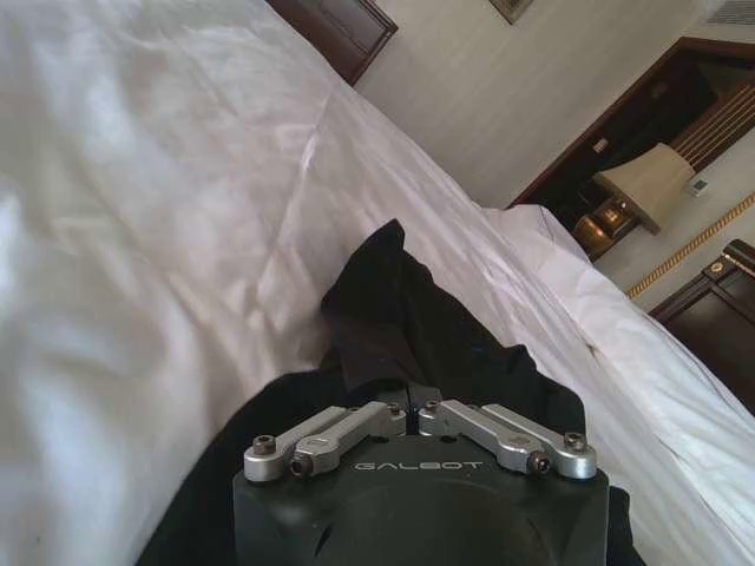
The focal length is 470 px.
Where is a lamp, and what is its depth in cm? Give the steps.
Pixel: (651, 182)
Edges: (626, 203), (674, 151)
Size in the image = sqrt((674 - 626)^2 + (203 - 151)^2) = 71 px
Physical size: about 33.6 cm
Distance = focal length * physical size / size in the image = 470 * 33.6 / 71 = 222.4 cm
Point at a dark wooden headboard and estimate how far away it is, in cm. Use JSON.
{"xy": [349, 30], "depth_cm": 256.8}
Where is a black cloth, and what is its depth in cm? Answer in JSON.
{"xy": [433, 341], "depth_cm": 42.4}
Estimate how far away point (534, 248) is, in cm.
129.4
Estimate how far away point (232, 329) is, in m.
0.251
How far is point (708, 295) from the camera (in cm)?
196.8
